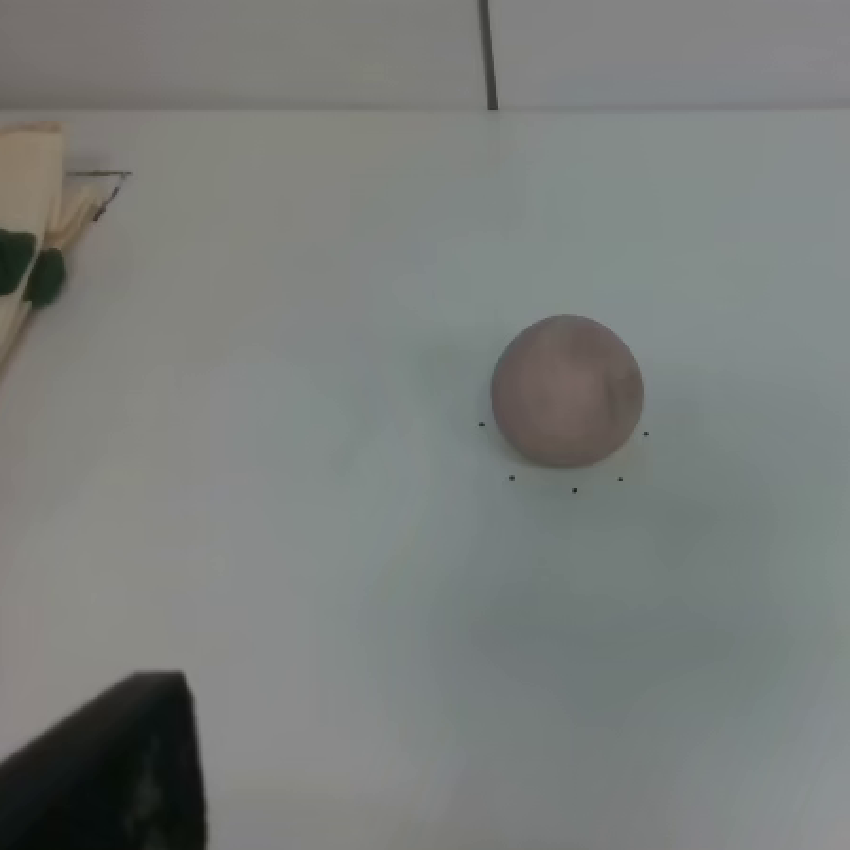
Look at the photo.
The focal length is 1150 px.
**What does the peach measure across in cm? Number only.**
6.5

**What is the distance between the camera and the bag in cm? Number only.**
62.1

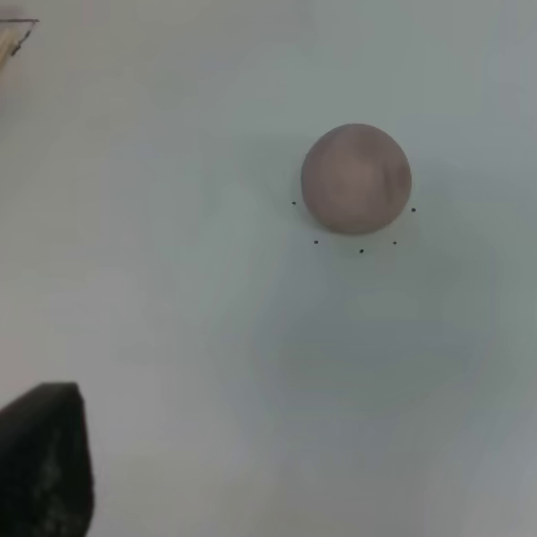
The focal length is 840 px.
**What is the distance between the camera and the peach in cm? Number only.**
47.5

